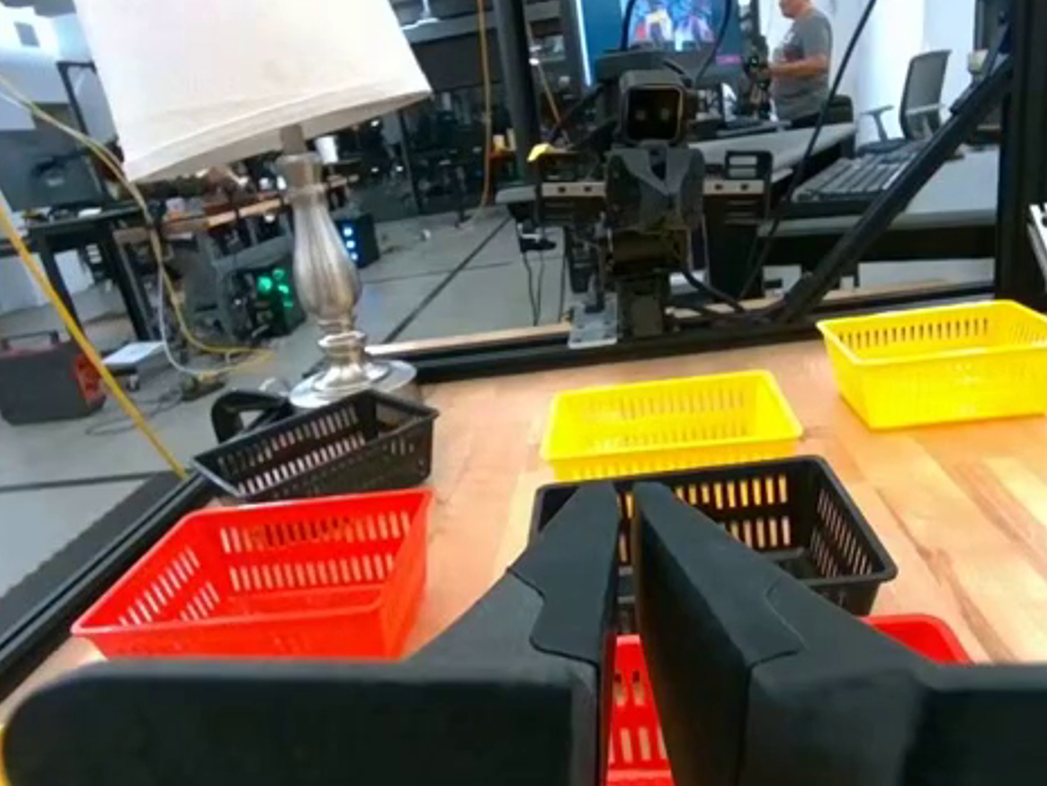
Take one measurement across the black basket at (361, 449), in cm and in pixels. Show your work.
Physical span ≈ 17.1 cm
Opposite edges: (194, 458), (431, 435)
Span in the image = √((431 - 194)² + (458 - 435)²) = 238 px
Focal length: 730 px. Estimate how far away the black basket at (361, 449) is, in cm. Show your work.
Depth = focal length · physical span / span in the image = 730 · 17.1 / 238 = 52.4 cm
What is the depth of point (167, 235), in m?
4.22
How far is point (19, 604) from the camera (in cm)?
209.6
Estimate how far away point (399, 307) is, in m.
4.90
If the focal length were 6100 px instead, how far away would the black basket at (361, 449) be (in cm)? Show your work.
Depth = focal length · physical span / span in the image = 6100 · 17.1 / 238 = 438.3 cm
